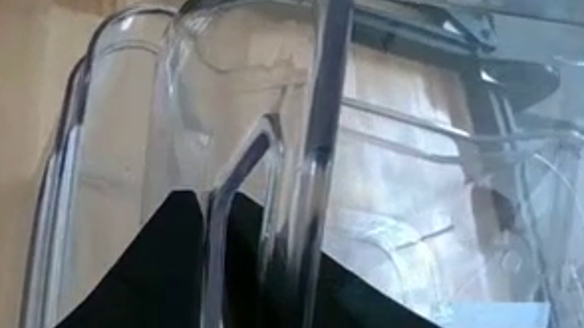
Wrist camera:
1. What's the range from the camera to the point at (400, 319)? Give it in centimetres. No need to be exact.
around 7 cm
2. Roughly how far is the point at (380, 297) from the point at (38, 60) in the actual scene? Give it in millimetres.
around 264 mm
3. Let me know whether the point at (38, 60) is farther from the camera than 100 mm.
yes
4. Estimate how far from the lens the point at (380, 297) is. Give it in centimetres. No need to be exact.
around 7 cm
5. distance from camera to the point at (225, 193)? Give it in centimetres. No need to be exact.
around 10 cm
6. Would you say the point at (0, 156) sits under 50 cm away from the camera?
yes
